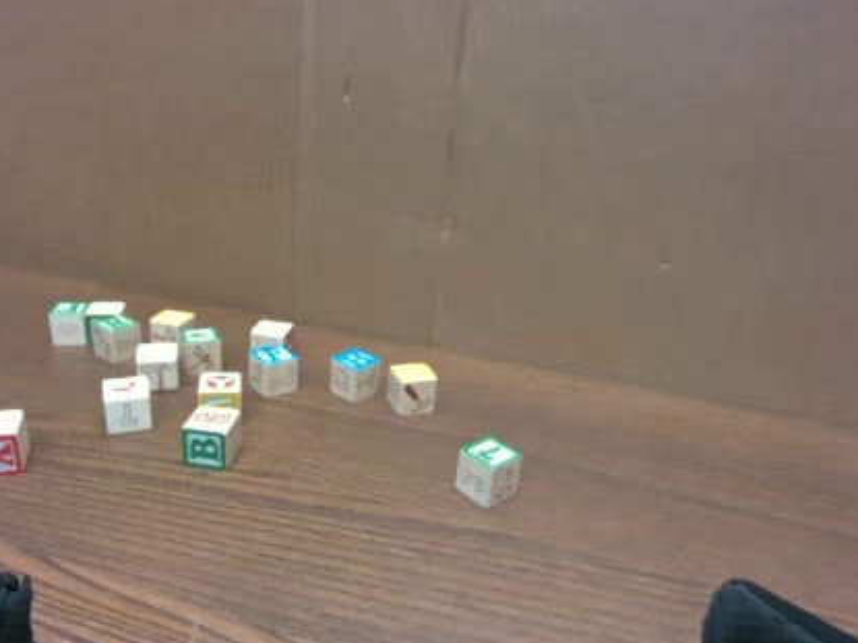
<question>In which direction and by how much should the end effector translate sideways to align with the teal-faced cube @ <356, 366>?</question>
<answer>Maybe 2.5 cm to the left.</answer>
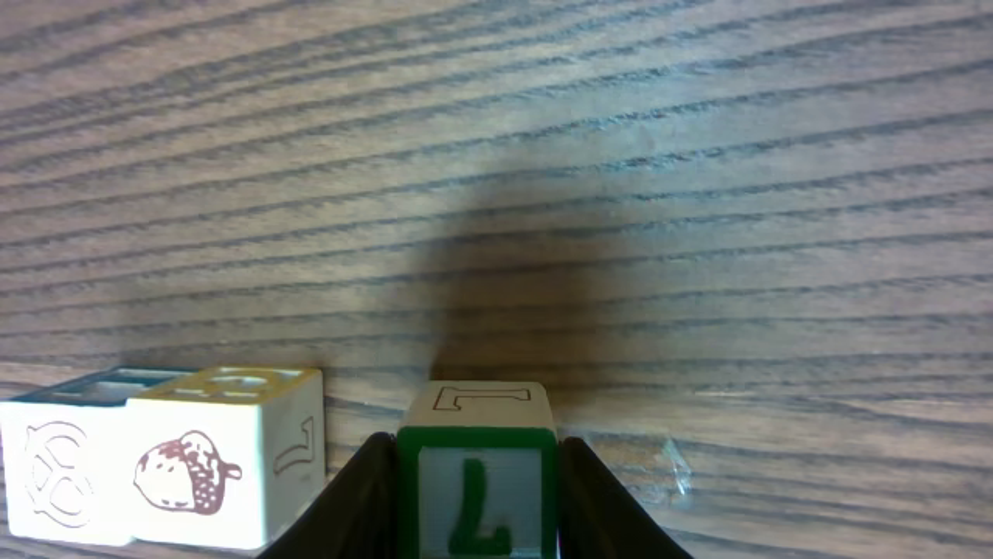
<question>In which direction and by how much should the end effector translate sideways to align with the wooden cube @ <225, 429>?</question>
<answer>Maybe 5.3 cm to the left.</answer>
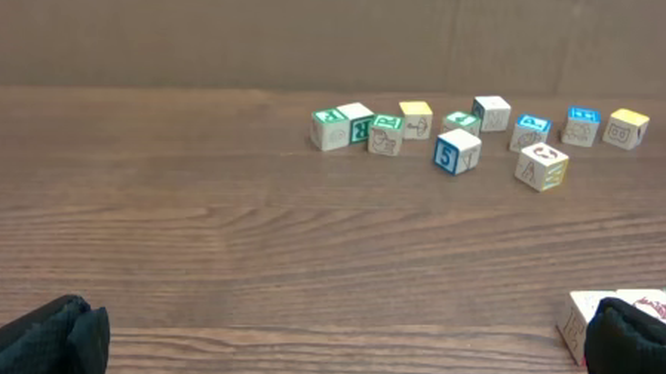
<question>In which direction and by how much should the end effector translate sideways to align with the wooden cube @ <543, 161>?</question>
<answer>Maybe 19.1 cm to the right.</answer>
